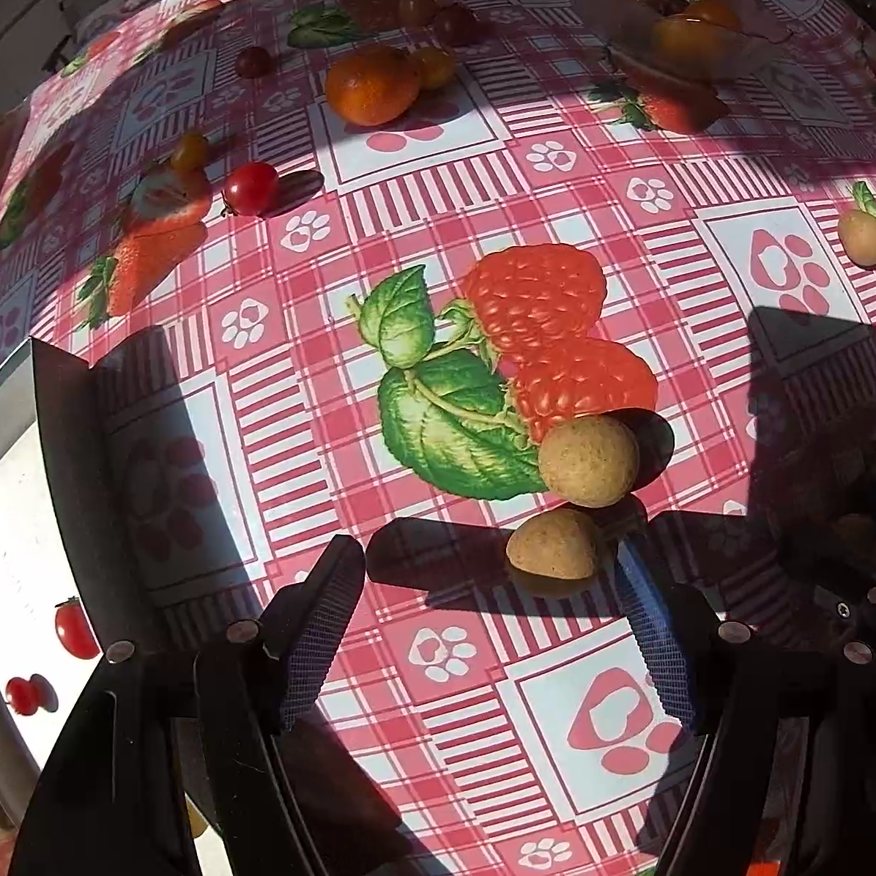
Looking at this photo, what's the depth of the tan round fruit @ (587, 461), in centimeters? Digits only.
=> 10.9
Please check if the tan round fruit @ (587, 461)'s width goes beyond 5.3cm.
=> No
Please tell me the depth of the tangerine @ (372, 83) as seen from the camera. Use centimeters. Digits only.
=> 12.8
